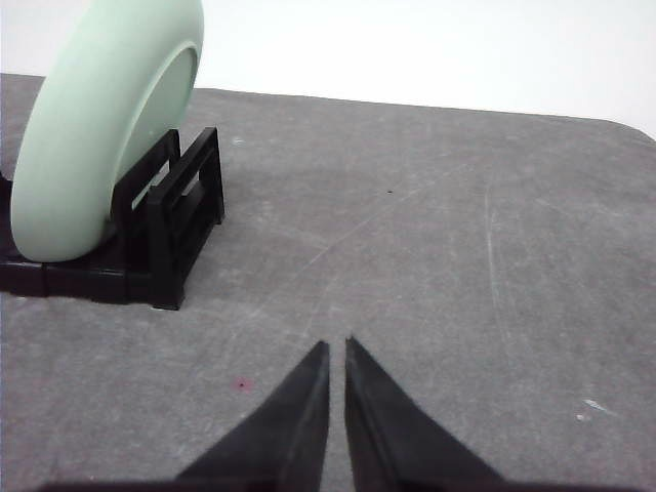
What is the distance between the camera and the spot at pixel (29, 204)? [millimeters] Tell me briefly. I'd estimate 217 millimetres.
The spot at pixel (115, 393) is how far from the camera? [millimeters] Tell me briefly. It's 241 millimetres away.
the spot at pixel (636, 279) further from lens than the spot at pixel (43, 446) yep
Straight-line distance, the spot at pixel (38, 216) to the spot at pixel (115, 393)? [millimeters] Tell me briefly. Somewhere around 96 millimetres.
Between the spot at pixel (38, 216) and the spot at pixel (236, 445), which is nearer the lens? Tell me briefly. It looks like the spot at pixel (236, 445) is nearer.
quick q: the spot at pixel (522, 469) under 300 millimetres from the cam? yep
